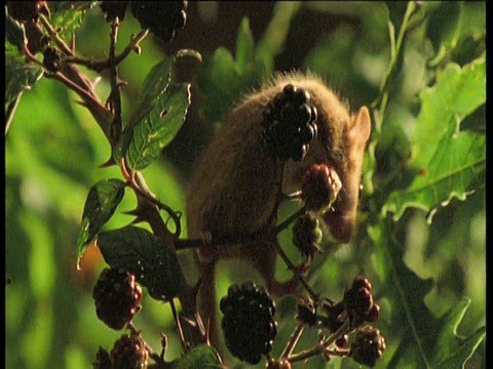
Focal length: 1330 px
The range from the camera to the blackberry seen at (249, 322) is 34.8 cm.
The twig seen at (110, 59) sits 35.9 cm from the camera.
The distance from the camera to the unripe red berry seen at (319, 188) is 36.1 cm.
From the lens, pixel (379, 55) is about 46.9 cm away.
